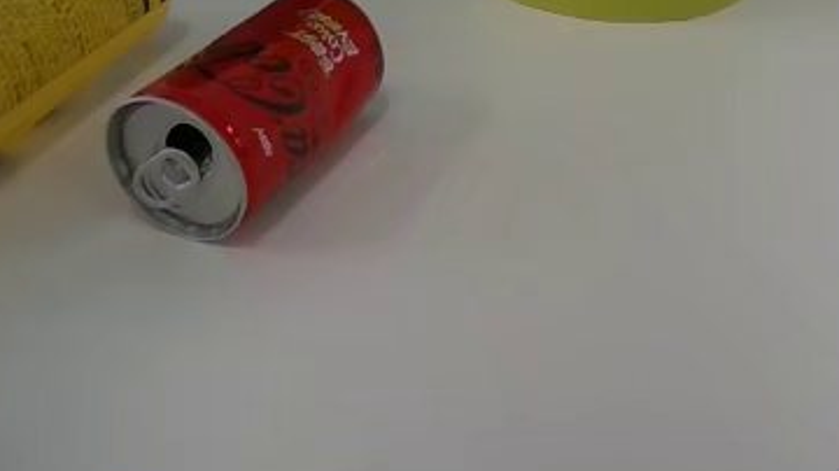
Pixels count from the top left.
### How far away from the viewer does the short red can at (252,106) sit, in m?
0.293 metres

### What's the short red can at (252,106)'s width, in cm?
5.2 centimetres

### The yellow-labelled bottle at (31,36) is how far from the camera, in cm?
32.6 centimetres

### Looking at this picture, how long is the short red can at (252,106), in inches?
4.3 inches

